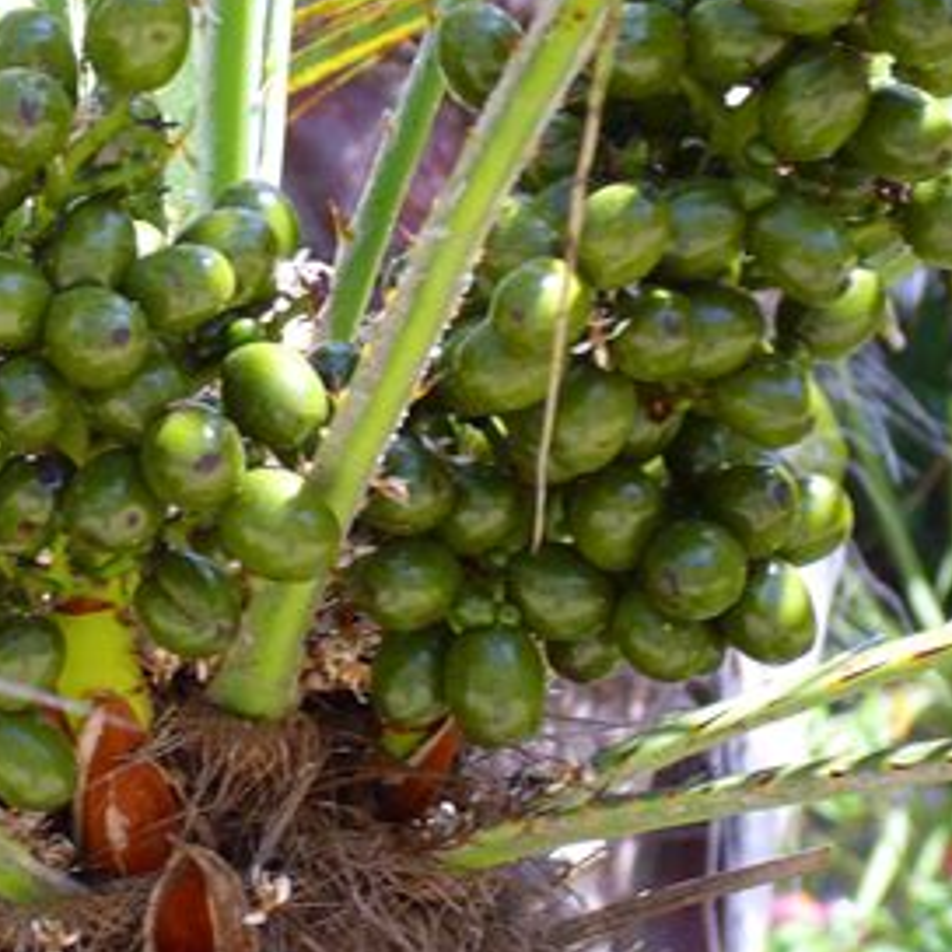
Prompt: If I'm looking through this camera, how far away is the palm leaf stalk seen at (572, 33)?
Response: about 59.3 cm

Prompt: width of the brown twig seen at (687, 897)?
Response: about 0.5 cm

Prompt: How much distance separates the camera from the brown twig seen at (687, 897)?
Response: about 72.5 cm

